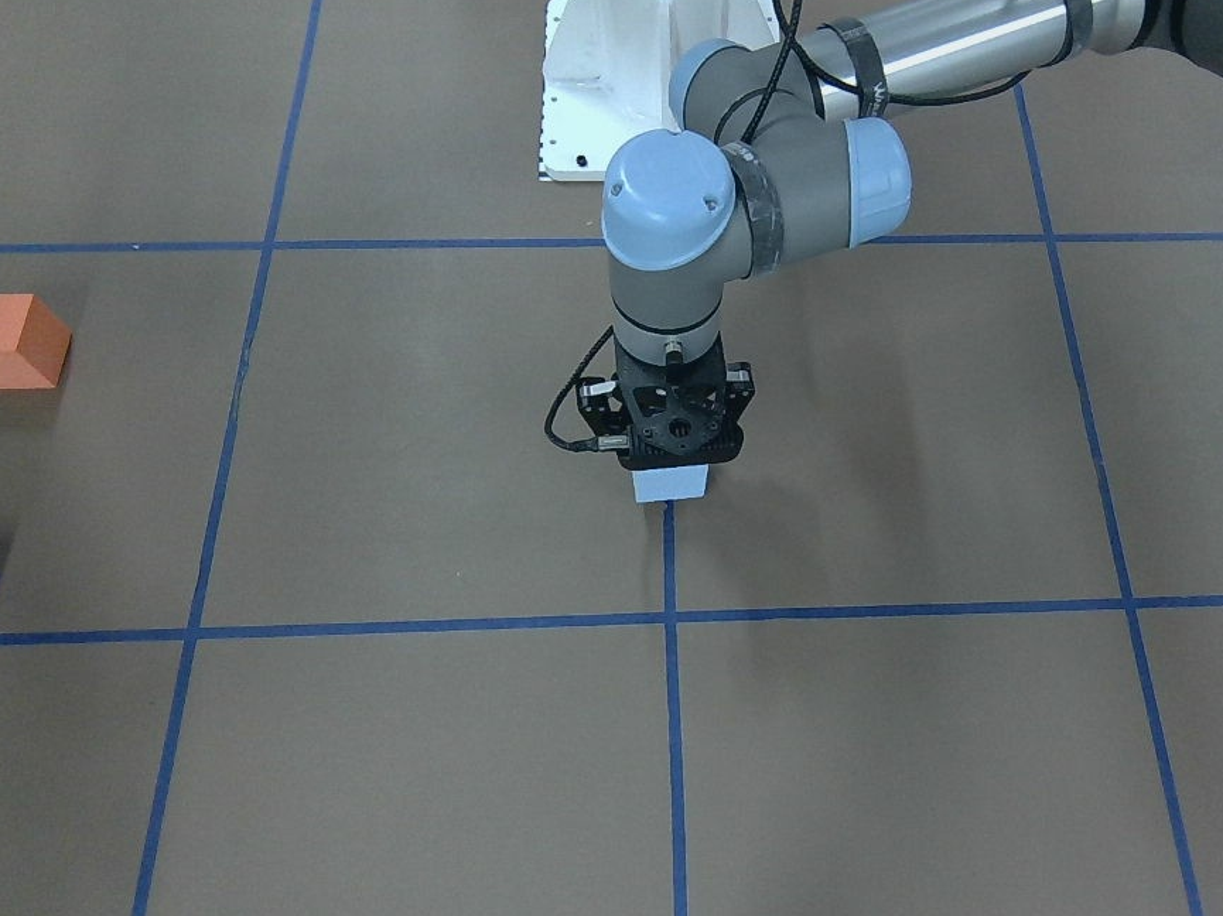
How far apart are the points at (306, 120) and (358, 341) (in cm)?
29.0
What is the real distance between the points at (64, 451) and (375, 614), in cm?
33.4
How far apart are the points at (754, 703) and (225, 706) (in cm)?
42.6
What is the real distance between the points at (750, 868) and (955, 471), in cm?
39.6
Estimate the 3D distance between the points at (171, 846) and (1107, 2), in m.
0.950
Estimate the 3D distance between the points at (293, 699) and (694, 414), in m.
0.418
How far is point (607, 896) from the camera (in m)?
0.742
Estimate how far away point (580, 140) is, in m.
1.027
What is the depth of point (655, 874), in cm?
75.1
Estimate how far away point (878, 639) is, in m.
0.835
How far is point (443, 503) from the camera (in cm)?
87.0
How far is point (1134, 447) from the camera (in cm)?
92.5
